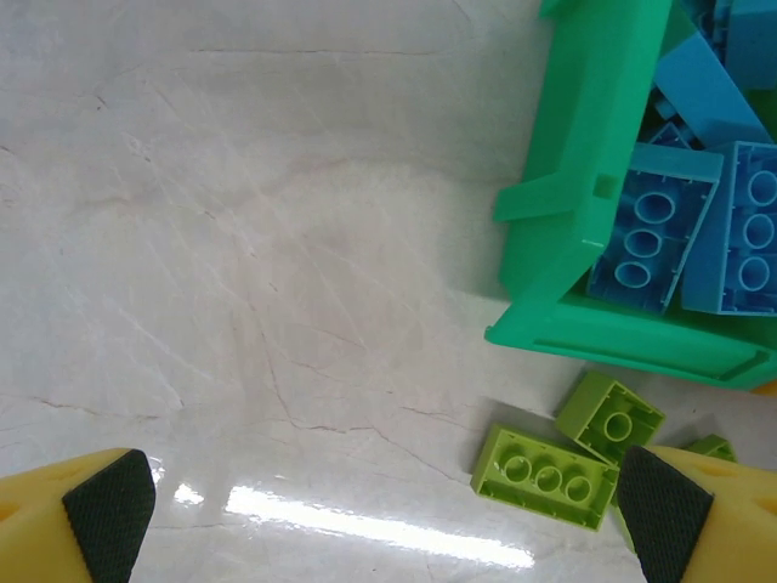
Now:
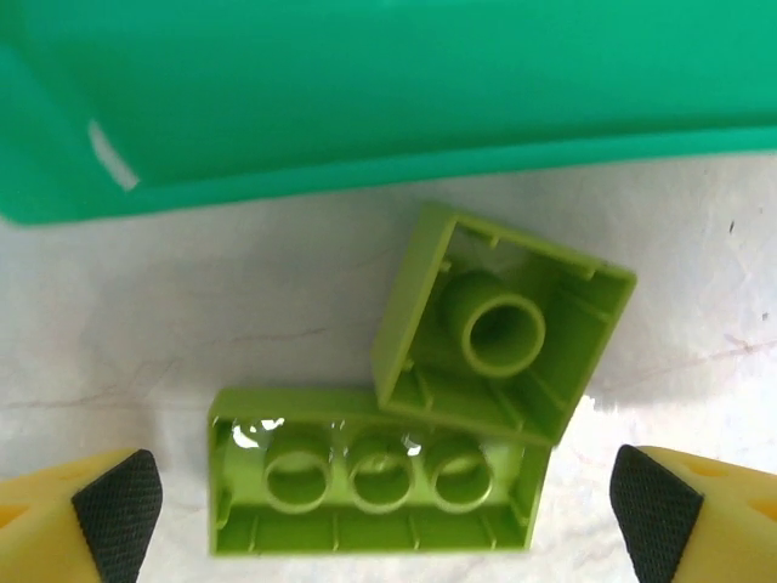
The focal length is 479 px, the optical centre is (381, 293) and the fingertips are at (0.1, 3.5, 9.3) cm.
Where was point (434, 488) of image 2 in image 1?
[566, 491]
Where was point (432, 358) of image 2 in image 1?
[594, 428]
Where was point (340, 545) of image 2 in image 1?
[525, 504]
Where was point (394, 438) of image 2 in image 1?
[553, 463]
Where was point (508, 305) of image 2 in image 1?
[621, 415]
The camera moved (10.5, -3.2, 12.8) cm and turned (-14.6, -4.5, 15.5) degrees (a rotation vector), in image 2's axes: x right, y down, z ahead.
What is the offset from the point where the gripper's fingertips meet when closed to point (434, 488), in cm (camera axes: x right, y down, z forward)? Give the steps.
In image 1: (566, 491)
Lens distortion: small
Without the rotation = (566, 491) rotated by (14.6, 4.5, -15.5) degrees = (628, 306)
Parallax in x = 628 - 434 = 194 px
Pixels from centre = 628 - 381 = 247 px
Depth = (focal length * move right - pixels from centre * move ahead) / parallax = (479 * 10.5 - 247 * 12.8) / 194 = (5029.5 - 3161.6) / 194 = 1867.9 / 194 = 9.6 cm
Right of the camera = (x - centre x) * depth / focal length = (434 - 381) * 9.6 / 479 = 1.1 cm
Down from the camera = (y - centre y) * depth / focal length = (488 - 293) * 9.6 / 479 = 3.9 cm
Offset = (right, down, depth) - fingertips = (1.1, 3.9, 9.6) - (0.1, 3.5, 9.3) = (1.0, 0.4, 0.3) cm
Is that point where the fingertips would close? yes
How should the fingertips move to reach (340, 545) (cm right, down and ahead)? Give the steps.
In image 1: (525, 504)
Lens distortion: small
Without the rotation = (525, 504) rotated by (14.6, 4.5, -15.5) degrees = (590, 328)
Parallax in x = 590 - 340 = 250 px
Pixels from centre = 590 - 381 = 209 px
Depth = (focal length * move right - pixels from centre * move ahead) / parallax = (479 * 10.5 - 209 * 12.8) / 250 = (5029.5 - 2675.2) / 250 = 2354.3 / 250 = 9.4 cm
Right of the camera = (x - centre x) * depth / focal length = (340 - 381) * 9.4 / 479 = -0.8 cm
Down from the camera = (y - centre y) * depth / focal length = (545 - 293) * 9.4 / 479 = 4.9 cm
Offset = (right, down, depth) - fingertips = (-0.8, 4.9, 9.4) - (0.1, 3.5, 9.3) = (-0.9, 1.4, 0.1) cm
Is that point where the fingertips would close? maybe
